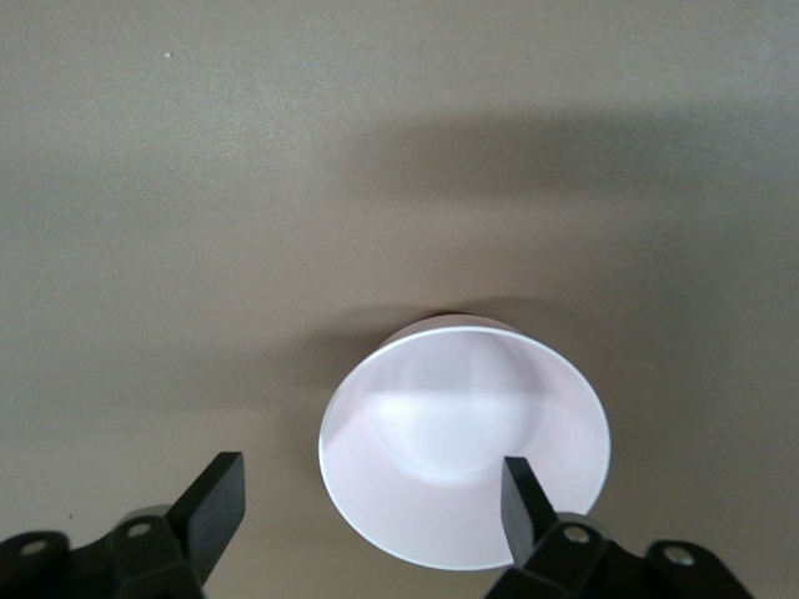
The along-axis distance from the fingertips to the white bowl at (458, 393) works out to 64 millimetres.
With the gripper as reference, the white bowl sits to the right.
Seen from the wrist camera, the white bowl sits off the gripper axis vertically, at 15 millimetres up.
